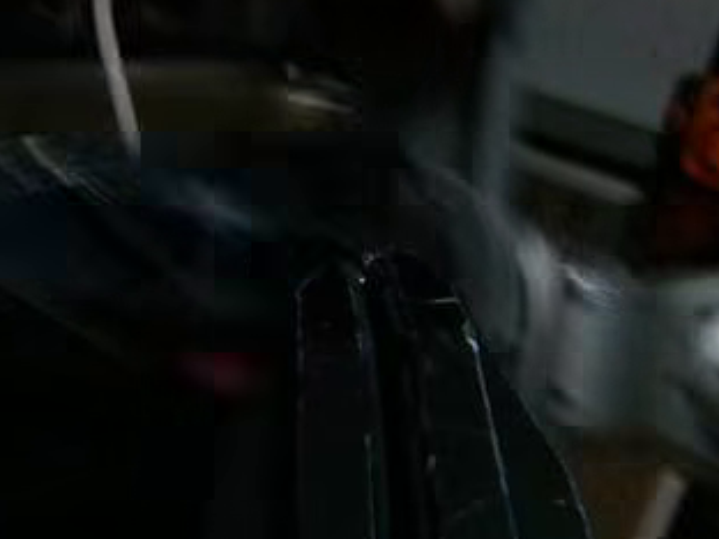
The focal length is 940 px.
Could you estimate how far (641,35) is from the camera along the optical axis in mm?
895

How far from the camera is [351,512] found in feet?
0.234

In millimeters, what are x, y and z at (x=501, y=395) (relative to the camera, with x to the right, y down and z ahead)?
(12, 10, 82)

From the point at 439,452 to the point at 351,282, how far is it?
28mm

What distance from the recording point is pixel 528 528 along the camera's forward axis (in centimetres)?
7.2

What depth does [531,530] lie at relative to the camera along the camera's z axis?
72 millimetres

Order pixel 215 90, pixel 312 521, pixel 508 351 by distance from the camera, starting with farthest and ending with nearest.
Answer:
pixel 215 90 > pixel 508 351 > pixel 312 521

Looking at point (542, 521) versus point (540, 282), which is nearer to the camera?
point (542, 521)

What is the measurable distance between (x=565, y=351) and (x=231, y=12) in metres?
0.717

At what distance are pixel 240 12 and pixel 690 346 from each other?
717mm

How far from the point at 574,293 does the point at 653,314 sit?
0.074ft

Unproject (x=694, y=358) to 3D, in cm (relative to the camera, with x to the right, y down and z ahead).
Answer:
(8.4, 2.2, 24.4)

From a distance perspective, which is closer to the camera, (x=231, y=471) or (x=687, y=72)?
(x=231, y=471)

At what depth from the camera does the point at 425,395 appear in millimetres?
80

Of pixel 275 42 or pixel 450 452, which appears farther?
pixel 275 42

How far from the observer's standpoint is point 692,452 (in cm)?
25.1

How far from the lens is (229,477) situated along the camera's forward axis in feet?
0.248

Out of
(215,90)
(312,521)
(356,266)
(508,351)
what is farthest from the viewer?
(215,90)

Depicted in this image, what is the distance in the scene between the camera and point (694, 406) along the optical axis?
247mm

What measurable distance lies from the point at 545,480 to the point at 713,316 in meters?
0.186

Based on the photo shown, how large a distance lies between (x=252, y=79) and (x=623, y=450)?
0.671 metres

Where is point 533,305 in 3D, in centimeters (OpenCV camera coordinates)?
(4.3, 0.8, 23.7)

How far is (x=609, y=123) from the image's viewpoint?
937mm
